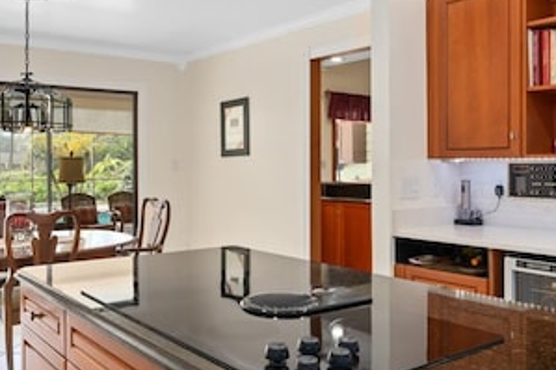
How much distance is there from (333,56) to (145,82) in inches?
85.4

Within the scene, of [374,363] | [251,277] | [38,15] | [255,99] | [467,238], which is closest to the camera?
[374,363]

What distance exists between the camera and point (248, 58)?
17.3ft

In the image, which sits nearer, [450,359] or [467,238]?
[450,359]

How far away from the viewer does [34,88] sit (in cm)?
349

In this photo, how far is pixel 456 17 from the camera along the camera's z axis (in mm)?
3392

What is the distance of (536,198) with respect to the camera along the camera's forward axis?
3.43 metres

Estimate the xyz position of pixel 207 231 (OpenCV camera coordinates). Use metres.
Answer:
(-0.72, 0.46, 5.82)

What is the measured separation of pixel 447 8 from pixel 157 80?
3289mm

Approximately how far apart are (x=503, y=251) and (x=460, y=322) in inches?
65.6

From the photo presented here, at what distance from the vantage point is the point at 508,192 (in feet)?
11.6

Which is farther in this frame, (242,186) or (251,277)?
(242,186)

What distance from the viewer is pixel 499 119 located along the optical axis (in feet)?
10.6

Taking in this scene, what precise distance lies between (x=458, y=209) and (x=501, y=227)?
0.29 metres

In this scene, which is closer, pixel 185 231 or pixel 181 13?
pixel 181 13

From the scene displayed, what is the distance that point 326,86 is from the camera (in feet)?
23.0

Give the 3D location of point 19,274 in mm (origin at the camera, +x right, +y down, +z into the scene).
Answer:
(-873, 300, 1920)

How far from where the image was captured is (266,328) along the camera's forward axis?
1257mm

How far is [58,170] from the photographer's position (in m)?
5.36

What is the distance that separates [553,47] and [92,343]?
272 centimetres

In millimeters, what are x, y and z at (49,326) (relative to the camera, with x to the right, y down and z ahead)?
(-664, 409, 1660)

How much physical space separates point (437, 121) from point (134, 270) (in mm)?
2185

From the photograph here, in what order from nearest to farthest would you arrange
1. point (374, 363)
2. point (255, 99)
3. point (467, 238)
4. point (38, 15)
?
point (374, 363), point (467, 238), point (38, 15), point (255, 99)
